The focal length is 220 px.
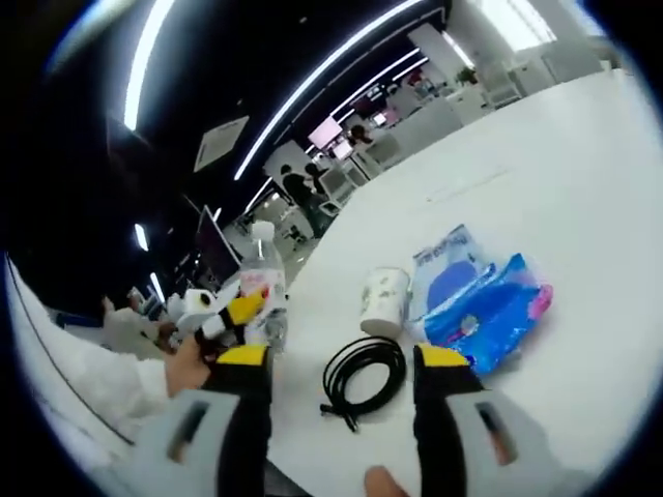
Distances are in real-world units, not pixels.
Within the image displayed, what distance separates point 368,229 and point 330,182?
240.9cm

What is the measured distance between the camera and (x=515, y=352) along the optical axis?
4.87 inches

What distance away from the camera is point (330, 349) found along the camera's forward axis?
33.7 cm

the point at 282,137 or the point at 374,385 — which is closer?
the point at 374,385

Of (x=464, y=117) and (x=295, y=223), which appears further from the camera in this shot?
(x=295, y=223)

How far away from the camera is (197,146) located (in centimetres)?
254.9

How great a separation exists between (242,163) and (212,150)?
5.784ft

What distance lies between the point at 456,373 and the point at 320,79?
548.6 centimetres

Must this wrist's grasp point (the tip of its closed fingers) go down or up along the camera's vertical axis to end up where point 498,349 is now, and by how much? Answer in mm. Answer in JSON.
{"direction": "down", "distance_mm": 25}

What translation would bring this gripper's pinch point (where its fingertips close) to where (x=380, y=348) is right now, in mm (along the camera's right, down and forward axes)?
(40, 70, 132)

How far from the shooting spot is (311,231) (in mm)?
4606

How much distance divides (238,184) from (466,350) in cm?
566.7

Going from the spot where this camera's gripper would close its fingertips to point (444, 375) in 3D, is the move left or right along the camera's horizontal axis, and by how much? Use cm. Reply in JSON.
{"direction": "right", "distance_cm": 2.7}

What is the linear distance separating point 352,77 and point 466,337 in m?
6.001

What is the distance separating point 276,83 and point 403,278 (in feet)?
13.007

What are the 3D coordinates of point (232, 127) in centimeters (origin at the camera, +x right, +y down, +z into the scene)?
(-169.7, -194.9, 268.1)

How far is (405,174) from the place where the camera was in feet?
2.608

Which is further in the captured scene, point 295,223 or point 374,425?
point 295,223

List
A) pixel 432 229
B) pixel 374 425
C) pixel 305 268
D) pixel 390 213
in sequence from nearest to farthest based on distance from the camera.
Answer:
pixel 374 425
pixel 432 229
pixel 390 213
pixel 305 268

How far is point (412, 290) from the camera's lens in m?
0.296

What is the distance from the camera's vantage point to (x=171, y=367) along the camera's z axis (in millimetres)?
214

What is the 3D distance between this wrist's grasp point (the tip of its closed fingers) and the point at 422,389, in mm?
69

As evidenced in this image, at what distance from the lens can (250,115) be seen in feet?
9.660

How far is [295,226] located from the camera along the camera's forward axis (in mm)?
4706

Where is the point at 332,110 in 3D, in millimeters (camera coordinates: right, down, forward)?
(-229, -3621, 4679)

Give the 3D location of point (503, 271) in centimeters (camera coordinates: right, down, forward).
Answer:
(15.9, 1.9, 16.7)

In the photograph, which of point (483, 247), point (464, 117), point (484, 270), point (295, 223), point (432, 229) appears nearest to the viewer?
point (484, 270)
